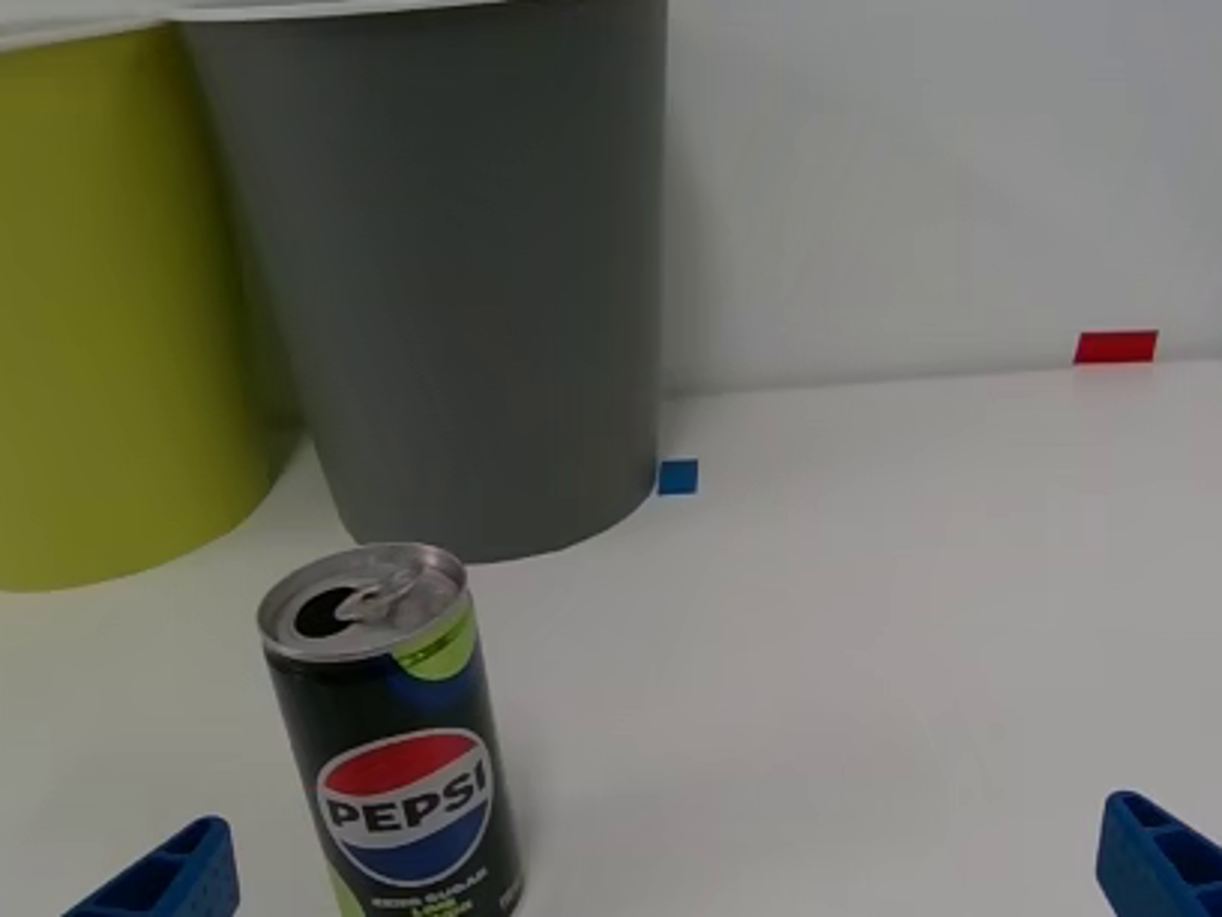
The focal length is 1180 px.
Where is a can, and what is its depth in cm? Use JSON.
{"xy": [381, 687], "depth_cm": 27.5}
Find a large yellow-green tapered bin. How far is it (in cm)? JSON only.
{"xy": [103, 361], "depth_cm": 49.0}
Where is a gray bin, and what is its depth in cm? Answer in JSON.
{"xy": [456, 247], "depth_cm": 44.2}
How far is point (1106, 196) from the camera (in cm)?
62.1
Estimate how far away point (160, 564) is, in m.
0.540
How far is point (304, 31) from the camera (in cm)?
39.4
